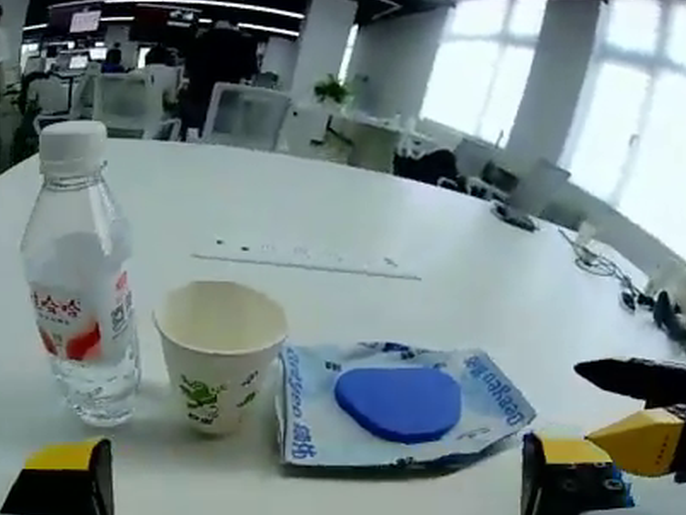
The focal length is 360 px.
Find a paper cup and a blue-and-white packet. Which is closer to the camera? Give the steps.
Paper cup: at (219, 355), depth ≈ 17.2 cm
Blue-and-white packet: at (319, 428), depth ≈ 23.2 cm
Compare the depths: 17.2 < 23.2
Closer to the camera: paper cup
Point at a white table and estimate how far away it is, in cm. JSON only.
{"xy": [442, 236], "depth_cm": 65.3}
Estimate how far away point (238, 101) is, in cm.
162.7
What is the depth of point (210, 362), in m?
0.174
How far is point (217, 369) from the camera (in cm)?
17.7
